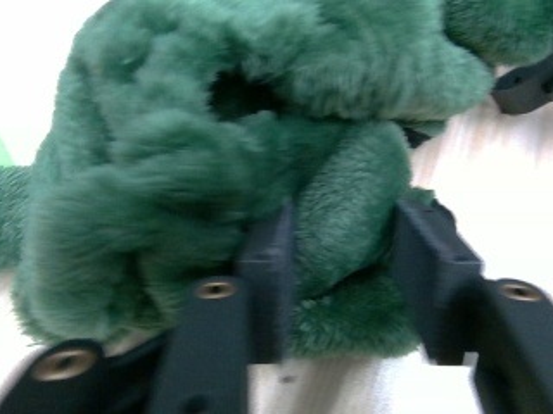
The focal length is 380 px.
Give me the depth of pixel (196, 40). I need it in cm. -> 8.4
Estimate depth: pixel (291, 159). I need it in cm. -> 9.2
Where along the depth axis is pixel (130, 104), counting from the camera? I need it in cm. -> 8.5
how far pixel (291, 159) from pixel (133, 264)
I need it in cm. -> 4.4
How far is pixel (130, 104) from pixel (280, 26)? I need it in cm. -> 3.7
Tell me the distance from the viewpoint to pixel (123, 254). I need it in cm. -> 8.8
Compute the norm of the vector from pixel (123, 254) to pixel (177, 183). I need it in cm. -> 2.1
